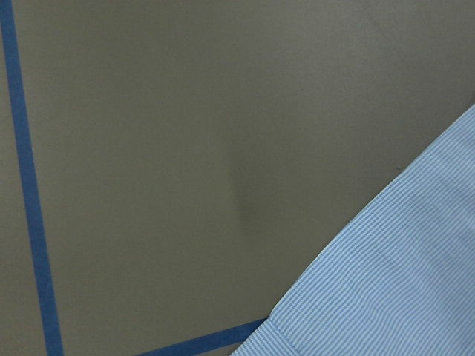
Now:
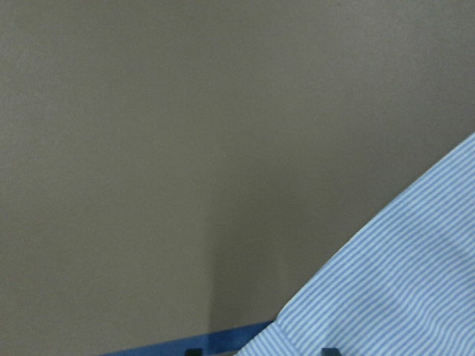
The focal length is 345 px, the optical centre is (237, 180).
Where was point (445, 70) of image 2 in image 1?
[374, 135]
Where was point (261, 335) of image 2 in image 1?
[259, 329]
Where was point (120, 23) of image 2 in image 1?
[145, 106]
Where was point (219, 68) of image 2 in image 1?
[219, 138]
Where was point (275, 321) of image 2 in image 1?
[269, 318]
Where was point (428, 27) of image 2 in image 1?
[361, 105]
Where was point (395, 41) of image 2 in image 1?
[339, 116]
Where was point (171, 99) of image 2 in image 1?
[185, 162]
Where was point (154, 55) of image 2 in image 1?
[172, 130]
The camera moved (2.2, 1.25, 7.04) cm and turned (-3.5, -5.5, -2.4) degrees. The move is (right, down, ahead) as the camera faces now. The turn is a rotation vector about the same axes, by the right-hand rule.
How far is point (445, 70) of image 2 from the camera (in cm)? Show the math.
Match in image 1: (374, 135)
Lens distortion: small
Without the rotation = (374, 135) rotated by (3.5, 5.5, 2.4) degrees = (418, 118)
Shift in y = 118 - 70 = 48 px
Pixels from centre = 118 - 180 = -62 px
Depth = (focal length * move down - pixels from centre * move ahead) / shift = (345 * 1.25 - (-62) * 7.04) / 48 = (431.25 - (-436.48)) / 48 = 867.73 / 48 = 18.1 cm
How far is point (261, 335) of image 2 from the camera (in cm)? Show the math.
Match in image 1: (259, 329)
Lens distortion: small
Without the rotation = (259, 329) rotated by (3.5, 5.5, 2.4) degrees = (286, 307)
Shift in y = 307 - 335 = -28 px
Pixels from centre = 307 - 180 = 127 px
Depth = (focal length * move down - pixels from centre * move ahead) / shift = (345 * 1.25 - 127 * 7.04) / (-28) = (431.25 - 894.08) / (-28) = -462.83 / (-28) = 16.5 cm
